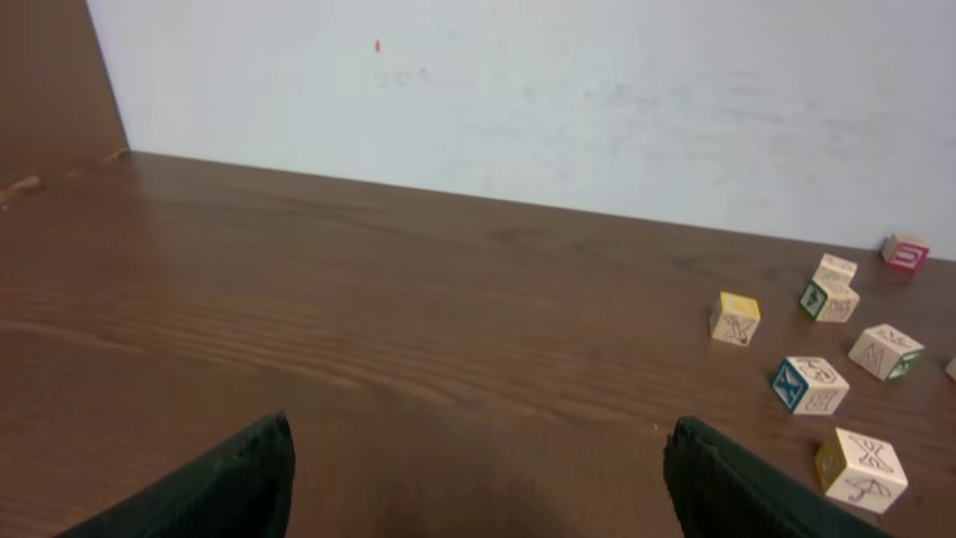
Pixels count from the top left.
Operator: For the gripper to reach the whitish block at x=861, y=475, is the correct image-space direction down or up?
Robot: down
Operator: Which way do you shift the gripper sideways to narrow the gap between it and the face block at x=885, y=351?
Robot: right
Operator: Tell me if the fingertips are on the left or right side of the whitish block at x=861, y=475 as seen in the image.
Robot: left
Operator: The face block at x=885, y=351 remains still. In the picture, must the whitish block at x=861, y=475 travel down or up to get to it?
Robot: up
